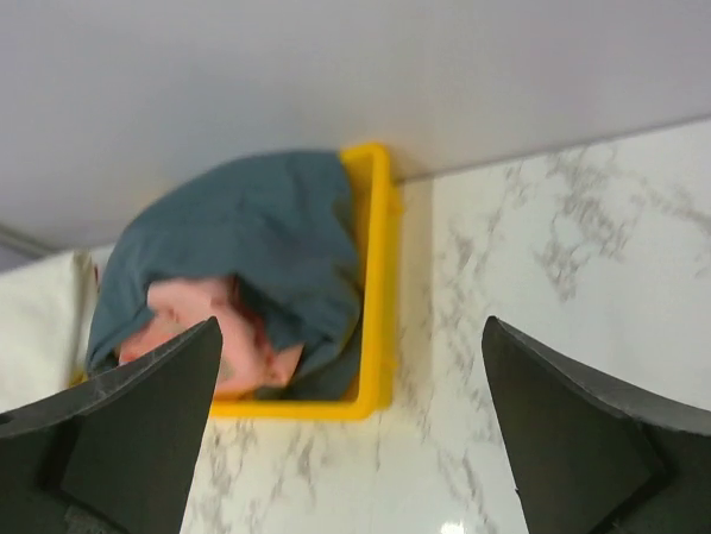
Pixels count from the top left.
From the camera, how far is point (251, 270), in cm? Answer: 37.4
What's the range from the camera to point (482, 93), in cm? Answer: 36.1
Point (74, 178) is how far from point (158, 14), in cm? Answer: 32.1
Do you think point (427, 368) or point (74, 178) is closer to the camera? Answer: point (427, 368)
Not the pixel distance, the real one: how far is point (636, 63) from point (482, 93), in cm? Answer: 10.5
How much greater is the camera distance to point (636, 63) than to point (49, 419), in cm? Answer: 24.3
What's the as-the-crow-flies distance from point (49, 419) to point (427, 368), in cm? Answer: 33.6
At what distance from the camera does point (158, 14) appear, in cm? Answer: 32.7
